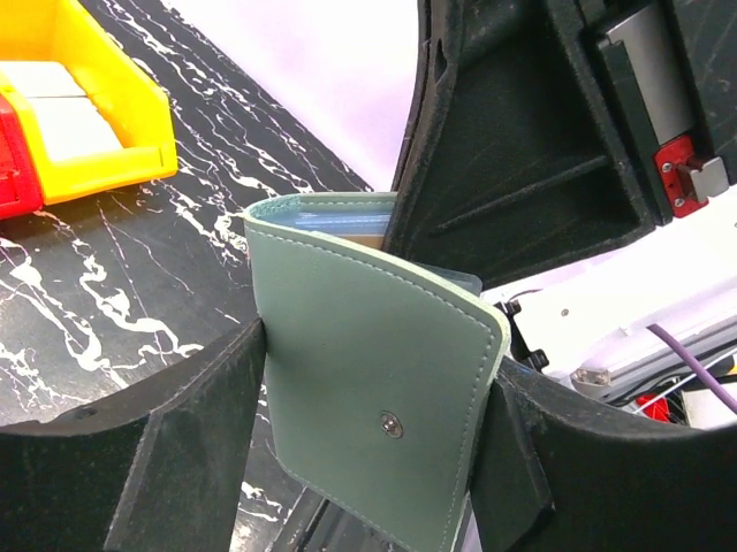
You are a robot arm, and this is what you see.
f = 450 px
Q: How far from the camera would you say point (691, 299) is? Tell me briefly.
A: It's 310 mm away.
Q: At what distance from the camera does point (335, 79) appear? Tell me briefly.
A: Estimated at 618 mm.
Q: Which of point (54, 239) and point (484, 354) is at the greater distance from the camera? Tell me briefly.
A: Point (54, 239) lies farther out.
